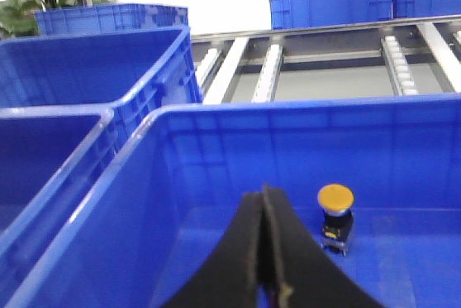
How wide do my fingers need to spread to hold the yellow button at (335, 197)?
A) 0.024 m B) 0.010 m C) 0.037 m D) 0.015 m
C) 0.037 m
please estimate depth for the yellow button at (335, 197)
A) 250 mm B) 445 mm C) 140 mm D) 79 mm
B) 445 mm
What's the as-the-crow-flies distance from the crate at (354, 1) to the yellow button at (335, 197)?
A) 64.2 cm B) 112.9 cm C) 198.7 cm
B) 112.9 cm
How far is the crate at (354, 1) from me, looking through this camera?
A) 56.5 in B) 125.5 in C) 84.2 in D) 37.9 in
A) 56.5 in
